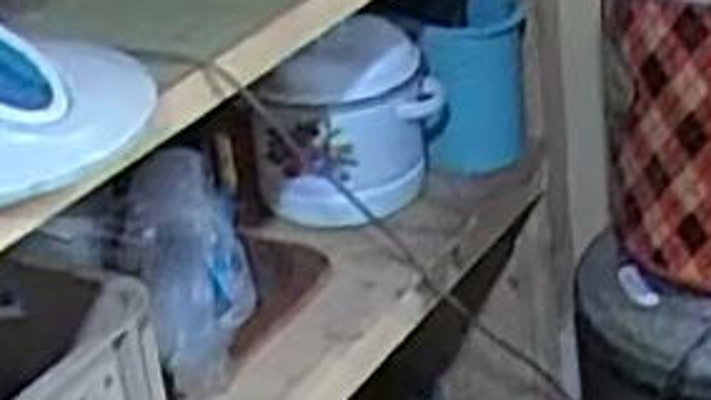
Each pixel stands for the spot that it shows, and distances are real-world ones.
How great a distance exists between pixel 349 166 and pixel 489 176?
0.620 ft

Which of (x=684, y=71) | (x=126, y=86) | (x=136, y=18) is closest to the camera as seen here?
(x=126, y=86)

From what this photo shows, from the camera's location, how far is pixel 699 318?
4.159 feet

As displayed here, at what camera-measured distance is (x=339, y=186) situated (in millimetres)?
1459

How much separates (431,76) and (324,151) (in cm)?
15.3

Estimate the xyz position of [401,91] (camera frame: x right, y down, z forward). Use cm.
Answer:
(4.8, -11.3, 147.7)

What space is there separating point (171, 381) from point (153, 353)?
5.2cm

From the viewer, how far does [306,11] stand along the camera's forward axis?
1190 mm

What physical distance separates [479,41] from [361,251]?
0.926 feet

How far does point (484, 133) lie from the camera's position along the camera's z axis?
1.567 m

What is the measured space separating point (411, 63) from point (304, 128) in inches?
5.72

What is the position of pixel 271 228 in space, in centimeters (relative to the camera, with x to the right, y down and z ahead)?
(-8.4, 2.9, 142.3)

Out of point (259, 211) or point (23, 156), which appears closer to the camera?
point (23, 156)

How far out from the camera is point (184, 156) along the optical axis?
132.8 cm

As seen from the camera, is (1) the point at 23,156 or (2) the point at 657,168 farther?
(2) the point at 657,168

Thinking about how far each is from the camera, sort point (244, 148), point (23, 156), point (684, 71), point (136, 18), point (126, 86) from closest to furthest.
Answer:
point (23, 156)
point (126, 86)
point (136, 18)
point (684, 71)
point (244, 148)

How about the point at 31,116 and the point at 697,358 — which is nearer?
the point at 31,116

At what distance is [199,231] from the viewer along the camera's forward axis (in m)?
1.397

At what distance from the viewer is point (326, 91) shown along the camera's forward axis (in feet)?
4.630

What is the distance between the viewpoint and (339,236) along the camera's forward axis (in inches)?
57.12

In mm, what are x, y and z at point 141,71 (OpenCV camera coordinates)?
(-150, -91, 997)

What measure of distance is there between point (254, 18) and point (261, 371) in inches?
12.22

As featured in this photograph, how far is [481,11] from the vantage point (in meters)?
1.560
